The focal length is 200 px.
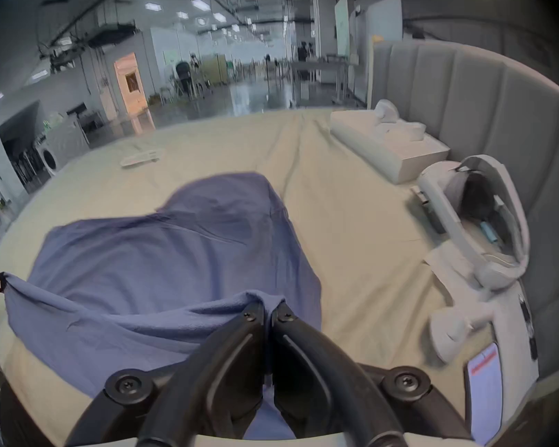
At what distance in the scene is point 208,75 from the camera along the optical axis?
473.9 centimetres

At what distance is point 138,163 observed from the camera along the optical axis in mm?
494

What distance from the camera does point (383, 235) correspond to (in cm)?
26.7

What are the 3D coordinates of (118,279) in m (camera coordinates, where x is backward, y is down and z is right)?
(-0.218, 0.084, -0.238)

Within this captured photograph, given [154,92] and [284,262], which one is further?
[154,92]

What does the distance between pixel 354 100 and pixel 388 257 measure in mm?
3912

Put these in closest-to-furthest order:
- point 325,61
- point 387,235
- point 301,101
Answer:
point 387,235
point 325,61
point 301,101

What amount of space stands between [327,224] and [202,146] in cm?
44.4

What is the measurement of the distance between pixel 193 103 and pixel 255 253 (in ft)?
16.803

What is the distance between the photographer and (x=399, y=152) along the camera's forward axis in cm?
33.6

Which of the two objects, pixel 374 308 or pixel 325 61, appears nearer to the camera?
pixel 374 308

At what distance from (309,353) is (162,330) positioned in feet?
0.596

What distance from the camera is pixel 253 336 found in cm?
7.5

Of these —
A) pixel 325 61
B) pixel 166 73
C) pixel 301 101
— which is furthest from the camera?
pixel 166 73

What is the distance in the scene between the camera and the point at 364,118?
0.462 m

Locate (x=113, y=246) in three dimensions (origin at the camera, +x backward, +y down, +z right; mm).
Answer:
(-262, 41, -291)

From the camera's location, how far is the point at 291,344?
7.0cm

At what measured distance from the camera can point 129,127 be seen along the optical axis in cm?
336.8

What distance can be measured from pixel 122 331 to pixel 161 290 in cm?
7.6

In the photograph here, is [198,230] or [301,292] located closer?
[301,292]

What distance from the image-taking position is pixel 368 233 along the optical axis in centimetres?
27.1

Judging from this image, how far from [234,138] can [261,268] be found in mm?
457

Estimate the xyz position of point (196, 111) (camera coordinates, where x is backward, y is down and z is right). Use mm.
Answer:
(-3207, -2200, -1594)
